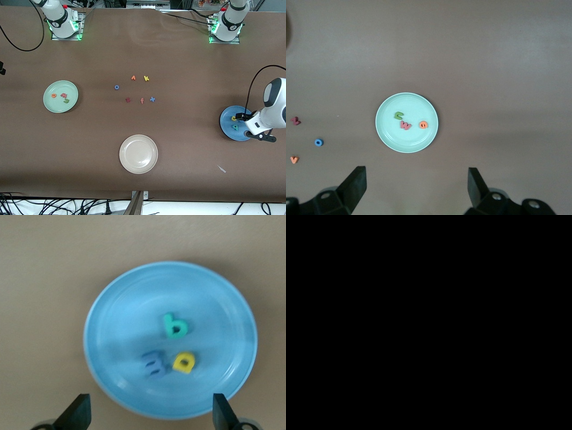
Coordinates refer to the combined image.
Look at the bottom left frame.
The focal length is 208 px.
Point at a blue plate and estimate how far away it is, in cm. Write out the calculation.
Pixel: (126, 296)
Endpoints: (83, 340), (257, 340)
Size in pixels = 257 - 83 = 174 px
Real size ≈ 19.5 cm
Depth = focal length * real size / size in pixels = 208 * 19.5 / 174 = 23.3 cm
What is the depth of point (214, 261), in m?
0.228
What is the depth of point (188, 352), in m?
0.257
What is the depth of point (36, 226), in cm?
22.3
